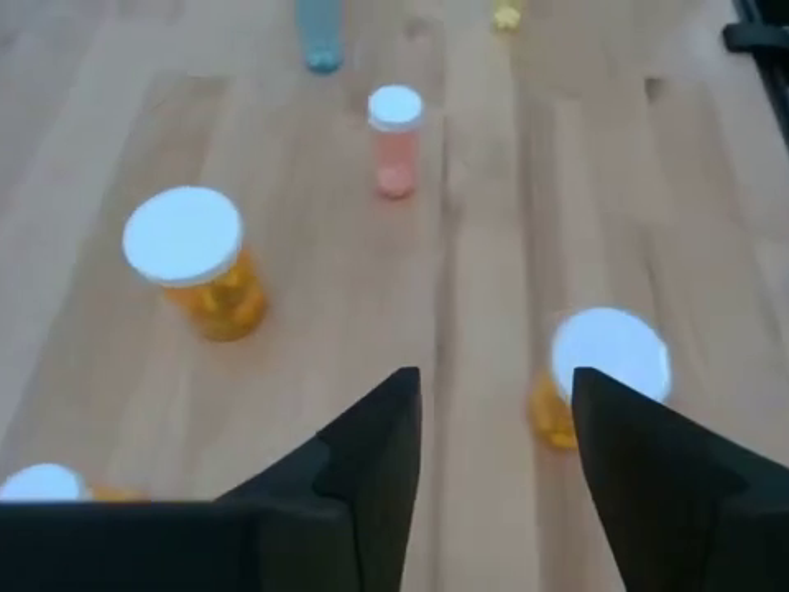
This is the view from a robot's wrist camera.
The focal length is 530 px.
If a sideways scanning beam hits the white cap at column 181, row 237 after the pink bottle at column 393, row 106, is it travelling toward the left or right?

left

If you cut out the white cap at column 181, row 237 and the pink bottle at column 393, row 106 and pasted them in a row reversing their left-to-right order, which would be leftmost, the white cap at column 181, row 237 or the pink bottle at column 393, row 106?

the pink bottle

